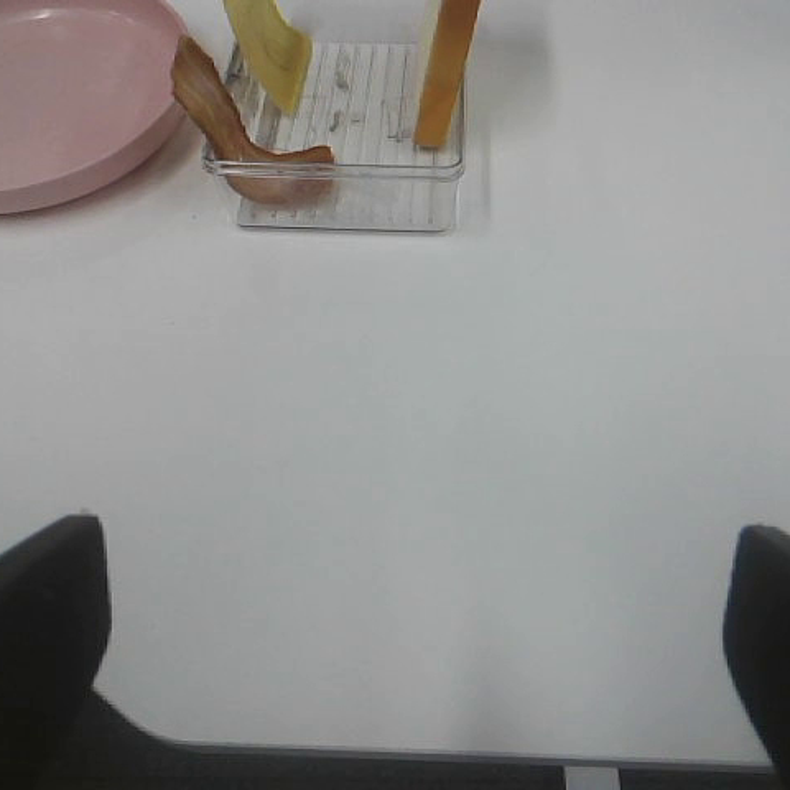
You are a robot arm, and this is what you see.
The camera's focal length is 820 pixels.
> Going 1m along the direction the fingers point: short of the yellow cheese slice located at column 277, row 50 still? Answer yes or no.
No
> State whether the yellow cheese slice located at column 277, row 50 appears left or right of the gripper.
Left
